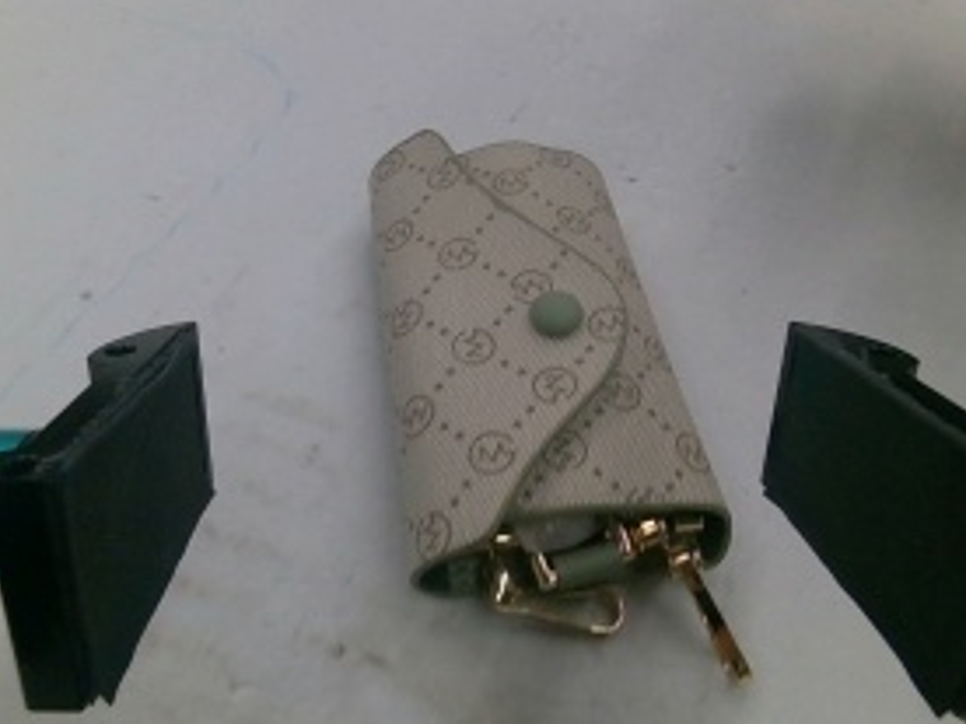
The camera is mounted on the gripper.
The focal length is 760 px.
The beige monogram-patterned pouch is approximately six centimetres in width.
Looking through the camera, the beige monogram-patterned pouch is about fourteen centimetres away.
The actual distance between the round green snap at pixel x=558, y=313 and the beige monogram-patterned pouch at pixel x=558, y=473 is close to three centimetres.
